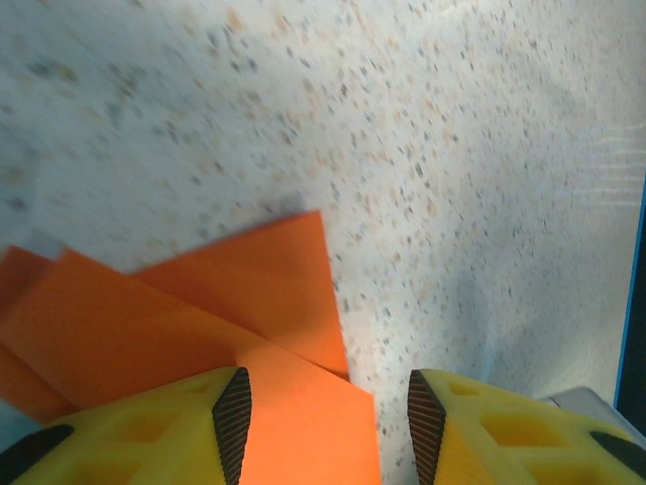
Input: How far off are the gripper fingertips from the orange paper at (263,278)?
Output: 30 millimeters
